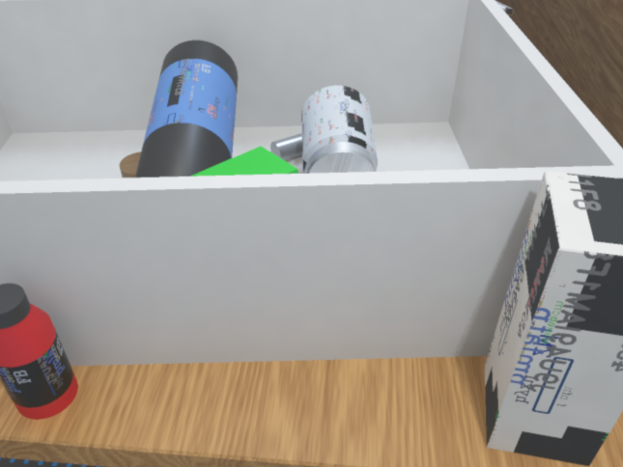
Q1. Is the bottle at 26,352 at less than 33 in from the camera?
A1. yep

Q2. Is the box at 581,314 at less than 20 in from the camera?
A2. yep

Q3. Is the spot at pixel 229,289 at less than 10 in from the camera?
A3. nope

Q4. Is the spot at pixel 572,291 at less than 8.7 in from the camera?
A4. nope

